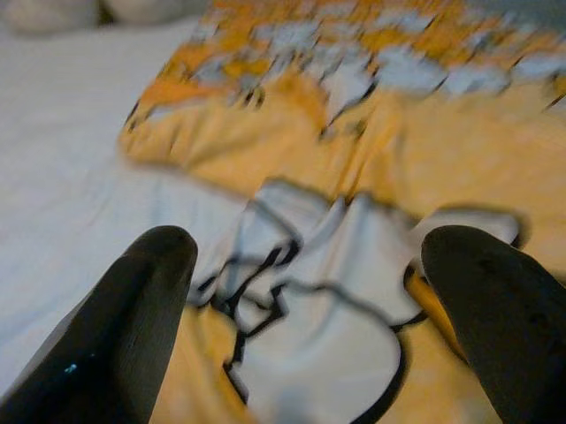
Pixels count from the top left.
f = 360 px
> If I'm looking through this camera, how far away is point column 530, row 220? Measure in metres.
roughly 0.180m
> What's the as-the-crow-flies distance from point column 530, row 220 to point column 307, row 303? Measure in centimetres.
roughly 12.2cm
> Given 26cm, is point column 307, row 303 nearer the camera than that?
yep
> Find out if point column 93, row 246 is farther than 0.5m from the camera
nope
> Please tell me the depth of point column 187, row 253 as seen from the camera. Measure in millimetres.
roughly 98mm
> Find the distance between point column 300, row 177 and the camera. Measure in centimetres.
roughly 28.3cm
